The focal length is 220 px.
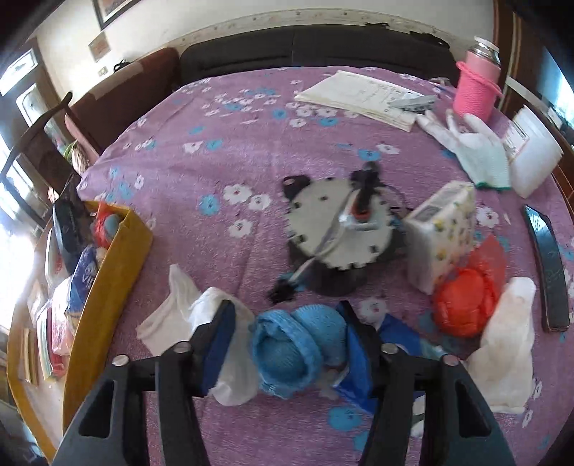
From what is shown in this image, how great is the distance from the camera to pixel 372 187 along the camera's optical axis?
0.286 ft

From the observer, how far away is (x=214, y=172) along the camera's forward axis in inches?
8.48

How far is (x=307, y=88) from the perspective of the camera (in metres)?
0.32

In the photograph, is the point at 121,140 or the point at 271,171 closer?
the point at 271,171

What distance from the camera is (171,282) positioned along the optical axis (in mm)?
149

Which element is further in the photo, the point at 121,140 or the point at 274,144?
the point at 121,140

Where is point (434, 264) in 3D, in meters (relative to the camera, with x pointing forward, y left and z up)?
(0.107, -0.089, -0.010)

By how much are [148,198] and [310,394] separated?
0.816 ft

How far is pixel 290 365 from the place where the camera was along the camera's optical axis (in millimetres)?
92

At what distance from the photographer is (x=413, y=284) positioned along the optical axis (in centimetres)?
13.3

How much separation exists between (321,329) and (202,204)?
0.16m

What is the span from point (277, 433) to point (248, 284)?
10.5 centimetres

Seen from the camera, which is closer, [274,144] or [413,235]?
[413,235]

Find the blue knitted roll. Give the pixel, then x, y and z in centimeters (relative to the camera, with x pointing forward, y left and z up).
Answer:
(287,353), at (9.4, -0.2, -4.9)

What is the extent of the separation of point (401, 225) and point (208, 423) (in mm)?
168

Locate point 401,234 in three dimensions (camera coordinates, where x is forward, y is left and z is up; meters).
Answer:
(0.101, -0.060, 0.006)

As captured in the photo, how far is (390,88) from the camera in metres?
0.29

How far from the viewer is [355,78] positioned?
0.32 meters
